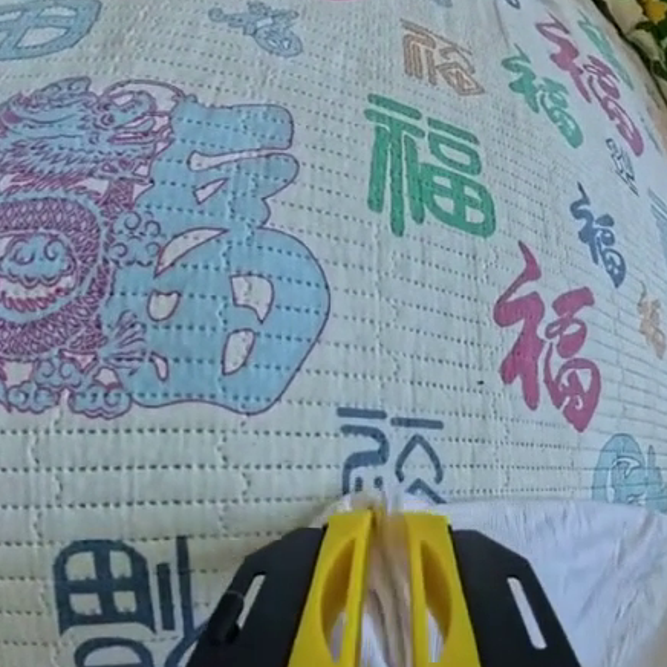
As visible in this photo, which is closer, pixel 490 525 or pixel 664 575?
pixel 490 525

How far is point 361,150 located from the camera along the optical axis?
8.09 inches

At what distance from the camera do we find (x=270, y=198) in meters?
0.176

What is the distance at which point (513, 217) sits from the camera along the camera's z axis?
9.38 inches

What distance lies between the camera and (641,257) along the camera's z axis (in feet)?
1.041

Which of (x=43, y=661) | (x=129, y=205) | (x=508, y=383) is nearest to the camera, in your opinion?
(x=43, y=661)

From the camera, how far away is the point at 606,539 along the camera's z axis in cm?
19.7

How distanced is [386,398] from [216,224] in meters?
0.093

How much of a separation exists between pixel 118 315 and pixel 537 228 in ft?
0.738

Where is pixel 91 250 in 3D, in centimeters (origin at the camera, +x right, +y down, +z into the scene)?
(-8.3, -3.5, 14.3)

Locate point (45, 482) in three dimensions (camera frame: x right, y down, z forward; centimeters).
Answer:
(-9.2, 3.8, 11.4)

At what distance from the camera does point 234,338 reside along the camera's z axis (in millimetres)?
151

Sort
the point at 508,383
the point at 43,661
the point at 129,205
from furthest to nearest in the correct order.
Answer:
the point at 508,383 → the point at 129,205 → the point at 43,661

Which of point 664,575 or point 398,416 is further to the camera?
point 664,575

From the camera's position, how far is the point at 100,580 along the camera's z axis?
11.0 centimetres

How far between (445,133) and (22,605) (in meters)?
0.286

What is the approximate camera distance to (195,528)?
4.94 inches

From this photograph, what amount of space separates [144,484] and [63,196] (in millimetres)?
108

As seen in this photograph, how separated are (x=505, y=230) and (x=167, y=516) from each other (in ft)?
0.708

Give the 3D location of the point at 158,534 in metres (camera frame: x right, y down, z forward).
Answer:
(-0.058, 0.059, 0.121)

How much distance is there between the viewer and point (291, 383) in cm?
15.4

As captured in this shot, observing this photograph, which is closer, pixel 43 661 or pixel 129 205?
pixel 43 661

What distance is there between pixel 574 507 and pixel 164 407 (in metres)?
0.206
